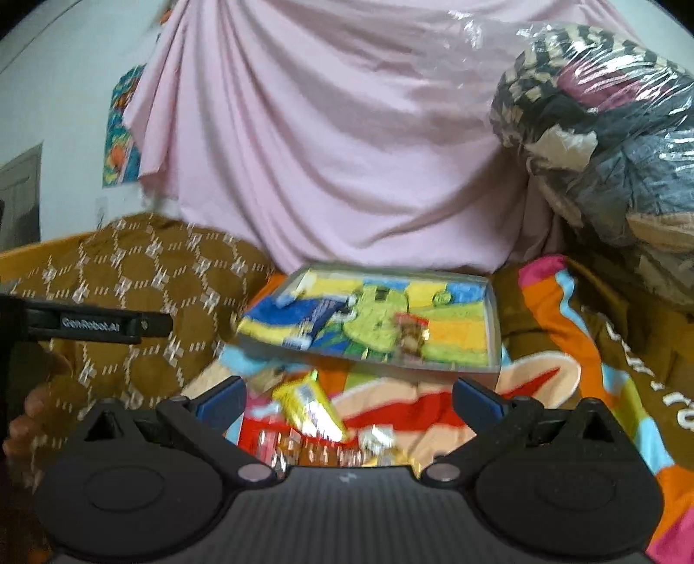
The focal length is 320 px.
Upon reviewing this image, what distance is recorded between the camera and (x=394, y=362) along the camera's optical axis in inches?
14.05

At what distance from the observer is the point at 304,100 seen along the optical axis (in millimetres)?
567

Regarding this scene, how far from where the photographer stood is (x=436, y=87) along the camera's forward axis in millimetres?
539

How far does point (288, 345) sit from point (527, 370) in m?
0.30

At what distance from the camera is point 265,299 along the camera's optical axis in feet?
1.64

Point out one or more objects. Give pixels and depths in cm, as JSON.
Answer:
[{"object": "colourful bedspread", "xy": [564, 330], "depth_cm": 34.8}, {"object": "brown-red snack packet", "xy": [412, 334], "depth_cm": 41.9}, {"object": "yellow packet", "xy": [312, 408], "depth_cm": 34.2}, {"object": "grey tray", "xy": [495, 334], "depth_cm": 40.0}, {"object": "brown patterned pillow", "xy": [143, 278], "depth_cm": 44.8}, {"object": "blue snack packet", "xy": [317, 321], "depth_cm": 48.4}]

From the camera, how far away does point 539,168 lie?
1.367 feet

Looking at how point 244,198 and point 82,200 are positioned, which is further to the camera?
point 82,200

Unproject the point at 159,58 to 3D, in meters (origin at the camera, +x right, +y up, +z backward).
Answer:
(-0.468, 0.598, -0.515)

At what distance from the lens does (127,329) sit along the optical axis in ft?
0.53

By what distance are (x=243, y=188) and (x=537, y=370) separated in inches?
23.02

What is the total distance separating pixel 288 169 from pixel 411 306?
36.6 centimetres

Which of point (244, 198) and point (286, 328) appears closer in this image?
point (286, 328)

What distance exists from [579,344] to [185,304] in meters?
0.54

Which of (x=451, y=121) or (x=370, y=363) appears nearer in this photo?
(x=370, y=363)

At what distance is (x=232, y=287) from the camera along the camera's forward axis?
19.54 inches

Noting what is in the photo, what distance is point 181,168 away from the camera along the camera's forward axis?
59.3 cm

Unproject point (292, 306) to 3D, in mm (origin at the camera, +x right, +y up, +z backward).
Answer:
(-97, -9, -543)
